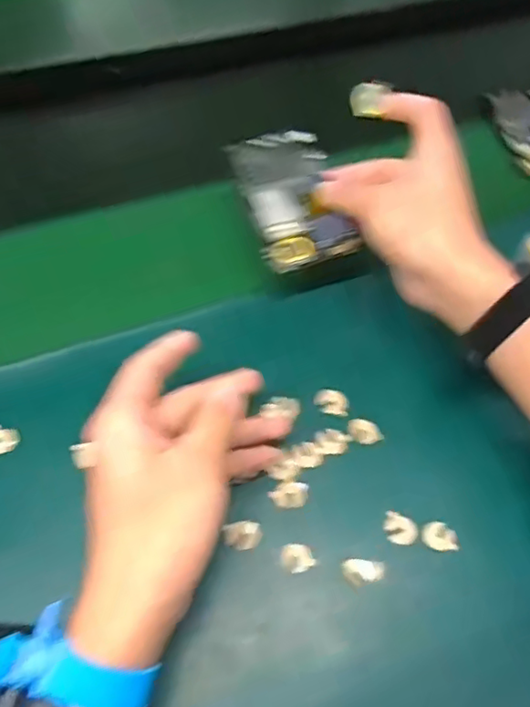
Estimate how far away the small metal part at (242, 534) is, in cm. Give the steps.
Opposite edges: (222, 536), (262, 536)
Real size ≈ 2.4 cm
Apparent size = 262 − 222 = 40 px
Focal length ≈ 590 px
Depth = focal length × real size / apparent size = 590 × 2.4 / 40 = 35.4 cm
